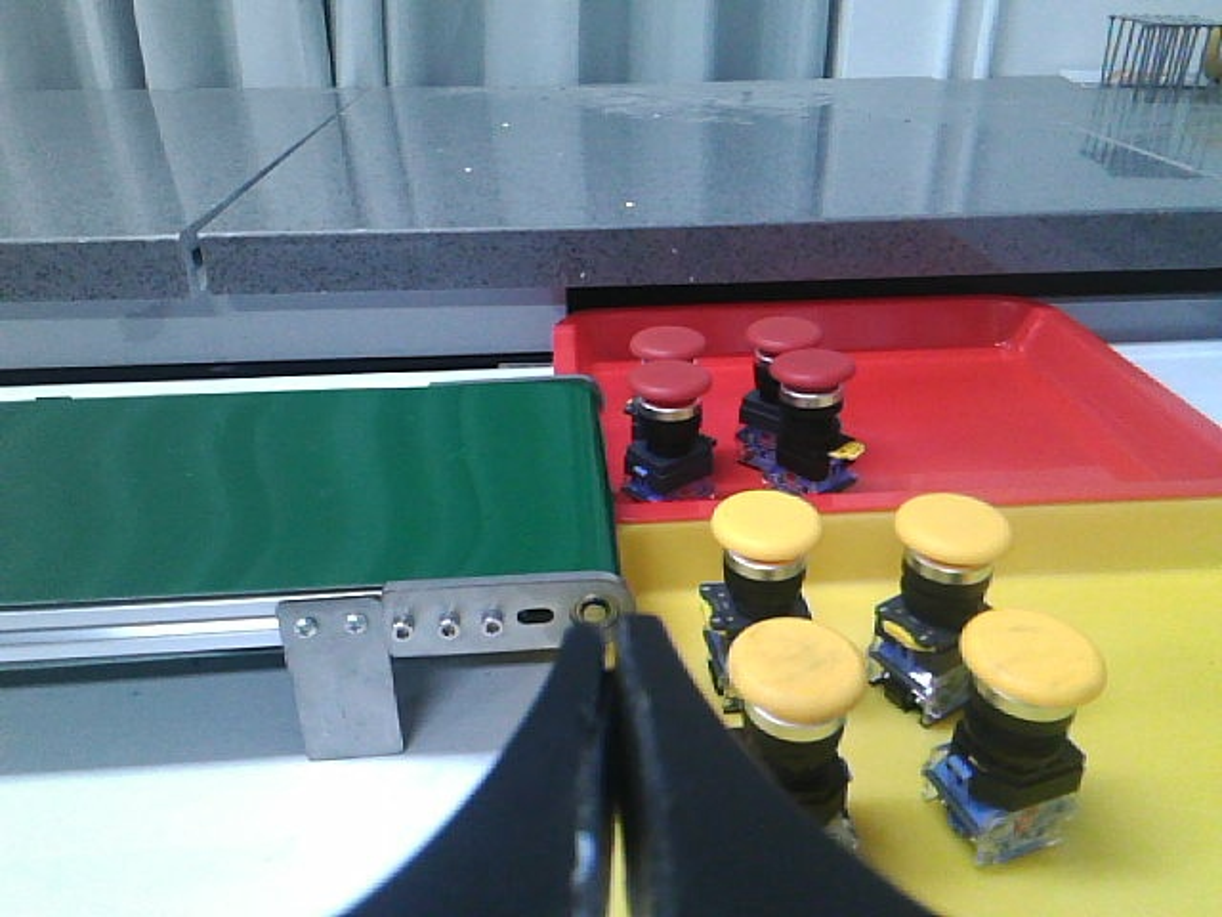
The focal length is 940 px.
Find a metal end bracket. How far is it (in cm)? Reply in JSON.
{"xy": [344, 667], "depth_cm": 31.2}
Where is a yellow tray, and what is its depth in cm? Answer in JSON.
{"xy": [1146, 631], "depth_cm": 38.1}
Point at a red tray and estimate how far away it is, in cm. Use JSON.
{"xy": [993, 409], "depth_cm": 55.3}
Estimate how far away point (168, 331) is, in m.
0.61
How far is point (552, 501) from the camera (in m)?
0.35
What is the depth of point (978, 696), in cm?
27.0
